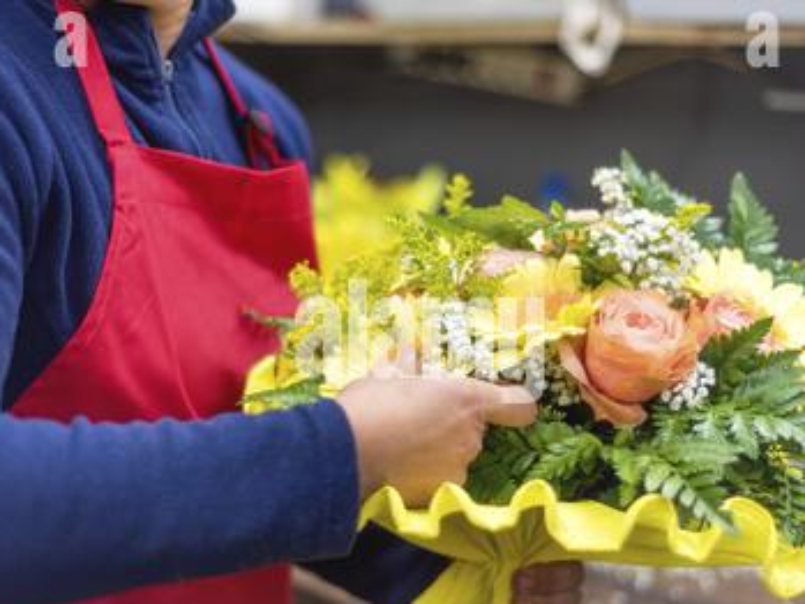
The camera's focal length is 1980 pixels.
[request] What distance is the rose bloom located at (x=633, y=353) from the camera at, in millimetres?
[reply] about 1128 mm
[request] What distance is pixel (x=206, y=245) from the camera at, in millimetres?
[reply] about 1321 mm
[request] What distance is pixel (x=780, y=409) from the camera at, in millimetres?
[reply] about 1152 mm
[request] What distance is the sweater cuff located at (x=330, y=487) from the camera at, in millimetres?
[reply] about 1076 mm
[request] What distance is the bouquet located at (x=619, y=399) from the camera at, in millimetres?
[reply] about 1157 mm
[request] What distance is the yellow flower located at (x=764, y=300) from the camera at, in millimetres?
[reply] about 1213 mm
